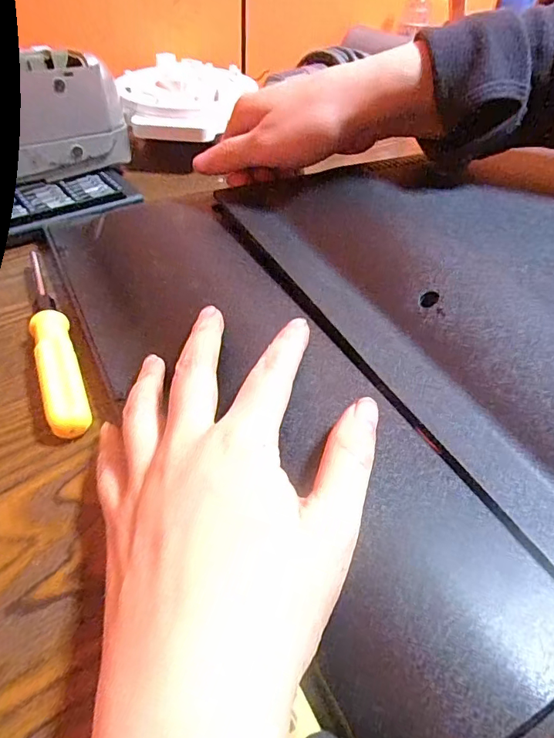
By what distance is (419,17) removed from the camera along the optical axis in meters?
0.61

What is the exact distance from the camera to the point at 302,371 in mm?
204

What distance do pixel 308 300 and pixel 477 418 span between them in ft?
0.31

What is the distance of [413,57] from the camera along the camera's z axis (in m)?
0.24

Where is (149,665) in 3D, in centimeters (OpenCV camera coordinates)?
(-3.2, 7.4, 11.8)

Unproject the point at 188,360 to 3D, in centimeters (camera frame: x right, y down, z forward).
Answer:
(-3.5, -0.3, 19.0)

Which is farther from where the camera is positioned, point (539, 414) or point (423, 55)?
point (423, 55)

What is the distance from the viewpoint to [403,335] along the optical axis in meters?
0.21

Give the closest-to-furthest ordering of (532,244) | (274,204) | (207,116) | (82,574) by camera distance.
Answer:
1. (82,574)
2. (532,244)
3. (274,204)
4. (207,116)

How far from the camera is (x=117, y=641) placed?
129mm

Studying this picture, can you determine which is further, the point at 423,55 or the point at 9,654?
the point at 423,55

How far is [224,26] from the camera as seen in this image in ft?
1.92

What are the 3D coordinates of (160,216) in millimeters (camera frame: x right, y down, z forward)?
(-74, -97, 303)

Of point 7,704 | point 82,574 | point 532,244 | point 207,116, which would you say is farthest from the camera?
point 207,116

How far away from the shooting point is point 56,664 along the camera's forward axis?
0.531 feet

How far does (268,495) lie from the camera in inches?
5.80

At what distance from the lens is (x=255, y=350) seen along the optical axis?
21.3cm

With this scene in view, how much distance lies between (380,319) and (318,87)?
0.433 feet

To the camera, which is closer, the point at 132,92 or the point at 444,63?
the point at 444,63

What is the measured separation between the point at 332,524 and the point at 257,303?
0.12m

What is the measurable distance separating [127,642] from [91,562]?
6.9 cm

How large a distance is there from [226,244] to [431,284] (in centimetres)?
12.0

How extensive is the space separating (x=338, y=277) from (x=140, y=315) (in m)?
0.11
